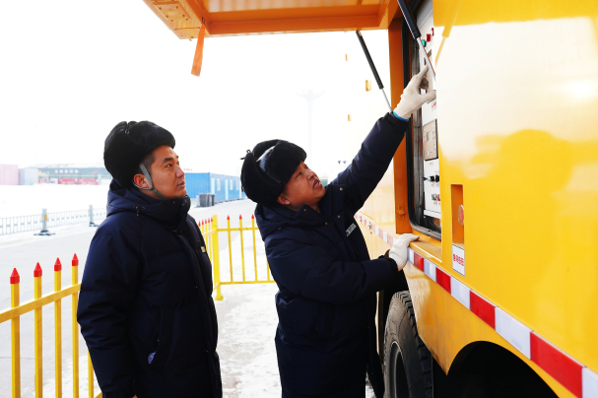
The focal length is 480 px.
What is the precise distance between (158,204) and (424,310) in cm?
123

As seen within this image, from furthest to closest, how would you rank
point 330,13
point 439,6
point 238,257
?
point 238,257 > point 330,13 > point 439,6

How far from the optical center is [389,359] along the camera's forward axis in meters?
2.64

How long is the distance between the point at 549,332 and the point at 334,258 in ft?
4.36

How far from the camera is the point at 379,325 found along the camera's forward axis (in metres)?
3.23

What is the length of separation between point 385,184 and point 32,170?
60.5 metres

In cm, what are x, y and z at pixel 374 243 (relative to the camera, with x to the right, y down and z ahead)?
(53, 31, 333)

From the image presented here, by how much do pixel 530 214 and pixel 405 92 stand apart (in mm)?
1284

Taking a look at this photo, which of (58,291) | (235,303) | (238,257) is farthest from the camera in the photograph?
(238,257)

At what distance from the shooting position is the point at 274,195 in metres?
2.30

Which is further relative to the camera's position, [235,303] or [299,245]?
[235,303]

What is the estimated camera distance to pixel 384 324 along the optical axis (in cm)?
306

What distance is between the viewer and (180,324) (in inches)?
80.7

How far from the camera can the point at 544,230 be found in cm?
93

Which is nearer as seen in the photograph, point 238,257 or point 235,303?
point 235,303

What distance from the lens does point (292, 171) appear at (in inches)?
90.8

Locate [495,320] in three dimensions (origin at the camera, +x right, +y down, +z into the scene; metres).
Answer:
(0.49, 0.30, 1.18)

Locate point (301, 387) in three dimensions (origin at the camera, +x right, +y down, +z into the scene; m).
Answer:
(0.01, 0.90, 2.26)

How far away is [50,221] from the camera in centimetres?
1869

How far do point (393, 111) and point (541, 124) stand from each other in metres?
1.34

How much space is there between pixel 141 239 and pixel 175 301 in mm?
307

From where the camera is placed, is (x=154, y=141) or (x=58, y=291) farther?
(x=58, y=291)

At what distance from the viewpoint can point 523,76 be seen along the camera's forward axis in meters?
1.01
